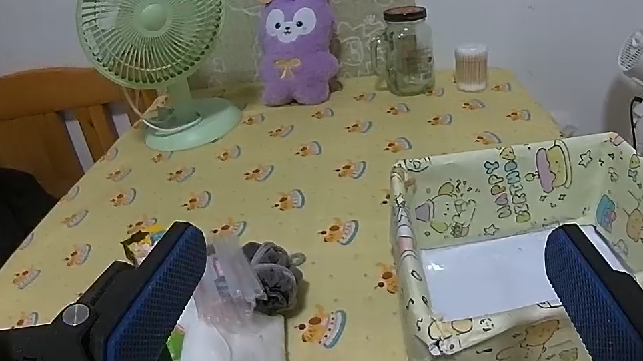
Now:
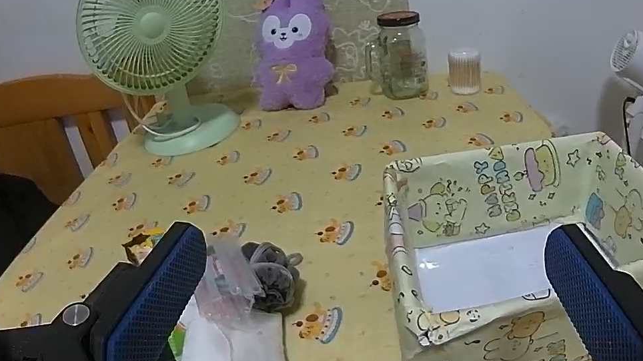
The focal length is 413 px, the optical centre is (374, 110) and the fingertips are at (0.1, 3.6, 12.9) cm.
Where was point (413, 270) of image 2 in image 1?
[421, 274]
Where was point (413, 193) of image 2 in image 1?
[421, 193]
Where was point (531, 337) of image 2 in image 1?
[544, 345]
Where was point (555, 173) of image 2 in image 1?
[567, 174]
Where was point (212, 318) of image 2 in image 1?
[211, 322]
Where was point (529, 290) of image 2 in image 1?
[543, 298]
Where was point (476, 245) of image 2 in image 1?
[485, 247]
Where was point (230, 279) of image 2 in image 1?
[231, 281]
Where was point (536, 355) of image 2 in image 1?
out of view
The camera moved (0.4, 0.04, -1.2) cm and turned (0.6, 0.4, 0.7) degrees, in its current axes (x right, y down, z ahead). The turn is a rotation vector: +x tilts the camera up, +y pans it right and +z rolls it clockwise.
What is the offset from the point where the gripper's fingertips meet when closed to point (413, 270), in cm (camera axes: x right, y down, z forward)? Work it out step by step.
Match in image 1: (421, 274)
Lens distortion: small
With the camera's turn undone = (421, 274) rotated by (-0.6, -0.4, -0.7) degrees = (420, 278)
Parallax in y = 278 - 270 = 8 px, too small to triangulate
Depth by eye ≈ 21.6 cm
Right of the camera ≈ 2.2 cm
Down from the camera ≈ 8.9 cm
Offset = (right, down, depth) - fingertips = (2.2, 8.9, 21.6) - (0.1, 3.6, 12.9) = (2.1, 5.3, 8.7) cm
Between the fingers? no
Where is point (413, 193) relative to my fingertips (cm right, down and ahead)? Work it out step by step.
Match in image 1: (421, 193)
Lens distortion: small
With the camera's turn undone = (421, 193) rotated by (-0.6, -0.4, -0.7) degrees = (419, 197)
Parallax in x = 419 - 413 = 6 px, too small to triangulate
Depth by eye ≈ 32.6 cm
Right of the camera ≈ 3.2 cm
Down from the camera ≈ 6.7 cm
Offset = (right, down, depth) - fingertips = (3.2, 6.7, 32.6) - (0.1, 3.6, 12.9) = (3.1, 3.1, 19.7) cm
Between the fingers? no
